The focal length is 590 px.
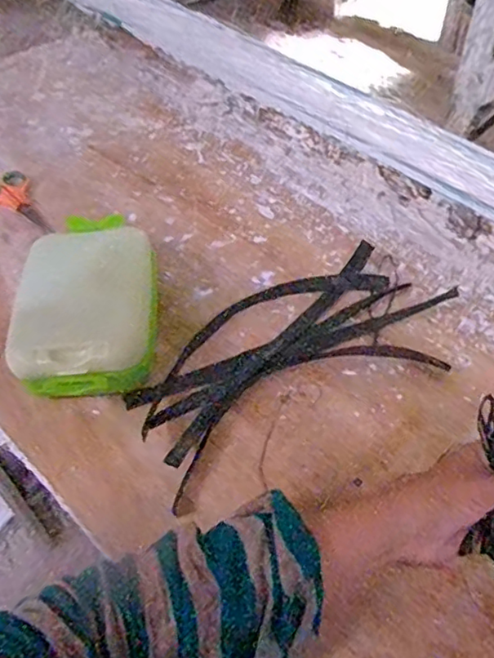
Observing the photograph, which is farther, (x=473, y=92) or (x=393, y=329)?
(x=473, y=92)

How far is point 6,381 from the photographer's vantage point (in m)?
0.534

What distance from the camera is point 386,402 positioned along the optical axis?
520 mm

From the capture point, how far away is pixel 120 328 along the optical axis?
491mm

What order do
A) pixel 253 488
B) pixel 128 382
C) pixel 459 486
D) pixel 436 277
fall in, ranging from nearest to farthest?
pixel 459 486 → pixel 253 488 → pixel 128 382 → pixel 436 277

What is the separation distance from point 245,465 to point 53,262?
0.821 feet

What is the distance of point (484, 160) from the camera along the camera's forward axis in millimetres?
648

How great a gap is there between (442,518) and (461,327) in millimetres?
236

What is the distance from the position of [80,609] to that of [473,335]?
0.415 metres

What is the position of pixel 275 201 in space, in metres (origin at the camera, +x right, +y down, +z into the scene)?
(0.034, -0.151, 0.687)

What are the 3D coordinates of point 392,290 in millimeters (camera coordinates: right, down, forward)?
(148, -40, 591)

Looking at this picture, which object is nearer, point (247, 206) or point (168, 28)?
point (247, 206)

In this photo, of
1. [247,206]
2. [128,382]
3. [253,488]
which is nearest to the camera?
[253,488]

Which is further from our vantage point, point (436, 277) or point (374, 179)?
point (374, 179)

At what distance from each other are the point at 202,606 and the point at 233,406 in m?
0.179

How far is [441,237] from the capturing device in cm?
64.5

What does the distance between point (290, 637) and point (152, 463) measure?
16.9cm

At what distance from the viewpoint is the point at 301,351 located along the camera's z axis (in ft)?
1.808

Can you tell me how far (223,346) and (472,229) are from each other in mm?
310

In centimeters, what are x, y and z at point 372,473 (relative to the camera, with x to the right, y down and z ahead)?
(10.2, 11.8, 47.7)

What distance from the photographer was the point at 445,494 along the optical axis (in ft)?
1.294

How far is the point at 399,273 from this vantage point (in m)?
0.607

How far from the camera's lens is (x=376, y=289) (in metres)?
0.591
